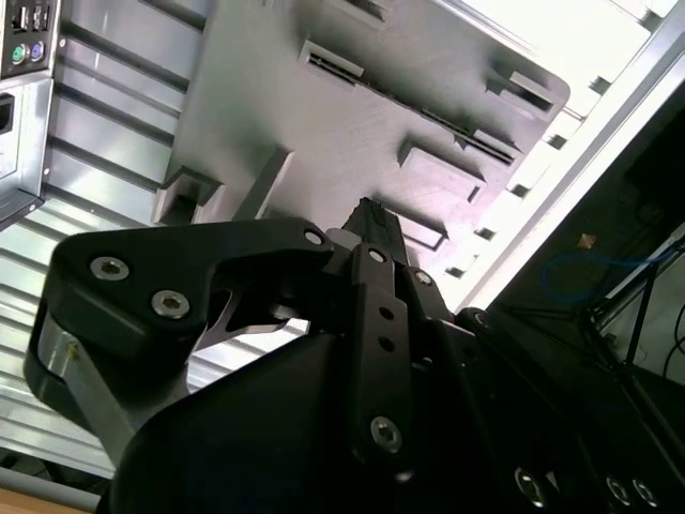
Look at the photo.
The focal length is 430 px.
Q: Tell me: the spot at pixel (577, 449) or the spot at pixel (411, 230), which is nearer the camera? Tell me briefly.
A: The spot at pixel (577, 449), by the look of it.
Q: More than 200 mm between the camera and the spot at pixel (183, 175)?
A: yes
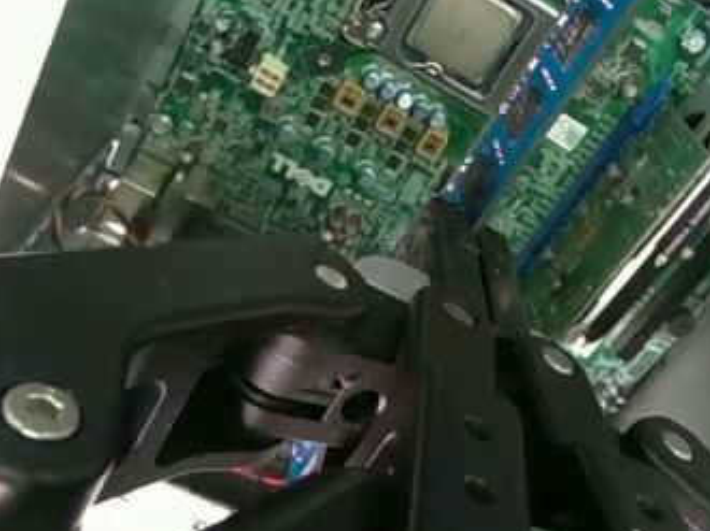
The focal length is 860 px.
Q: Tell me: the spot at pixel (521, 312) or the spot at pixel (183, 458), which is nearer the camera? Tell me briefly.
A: The spot at pixel (183, 458), by the look of it.
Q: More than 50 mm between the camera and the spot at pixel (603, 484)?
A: yes
